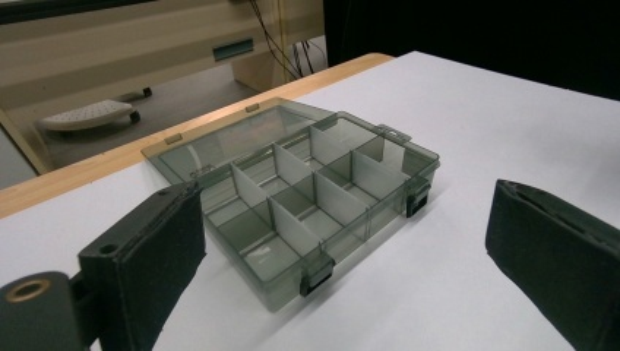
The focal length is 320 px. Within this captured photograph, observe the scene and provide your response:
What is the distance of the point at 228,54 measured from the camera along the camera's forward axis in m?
1.401

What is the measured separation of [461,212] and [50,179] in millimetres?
454

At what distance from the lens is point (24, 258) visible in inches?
10.54

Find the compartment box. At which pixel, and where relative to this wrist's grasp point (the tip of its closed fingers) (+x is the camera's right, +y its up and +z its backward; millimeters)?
(307, 198), offset (-12, -13, -175)

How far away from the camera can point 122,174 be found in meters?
0.351

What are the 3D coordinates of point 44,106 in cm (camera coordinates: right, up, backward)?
(-90.1, 23.6, -106.7)

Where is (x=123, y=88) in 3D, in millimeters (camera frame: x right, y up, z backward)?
(-712, 332, -1202)

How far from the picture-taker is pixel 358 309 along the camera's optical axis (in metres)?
0.221

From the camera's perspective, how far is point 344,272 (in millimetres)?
244

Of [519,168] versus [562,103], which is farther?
[562,103]

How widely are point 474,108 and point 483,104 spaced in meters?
0.021

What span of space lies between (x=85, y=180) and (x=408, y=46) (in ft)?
3.319

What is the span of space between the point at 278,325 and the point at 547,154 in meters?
0.340

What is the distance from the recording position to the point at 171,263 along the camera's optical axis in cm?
7.4

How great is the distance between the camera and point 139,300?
0.204ft

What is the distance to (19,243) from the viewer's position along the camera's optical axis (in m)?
0.280

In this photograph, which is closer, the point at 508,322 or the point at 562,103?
the point at 508,322

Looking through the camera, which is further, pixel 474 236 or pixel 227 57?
pixel 227 57
